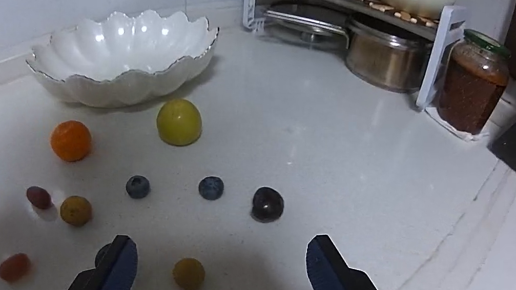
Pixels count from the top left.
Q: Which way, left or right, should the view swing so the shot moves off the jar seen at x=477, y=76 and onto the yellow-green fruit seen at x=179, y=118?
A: left
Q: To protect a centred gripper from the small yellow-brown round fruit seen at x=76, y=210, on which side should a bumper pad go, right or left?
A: left
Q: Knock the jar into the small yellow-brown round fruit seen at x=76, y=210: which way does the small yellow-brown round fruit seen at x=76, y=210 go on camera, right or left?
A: left
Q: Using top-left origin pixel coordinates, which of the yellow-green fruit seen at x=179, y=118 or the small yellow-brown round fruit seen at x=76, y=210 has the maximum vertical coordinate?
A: the small yellow-brown round fruit
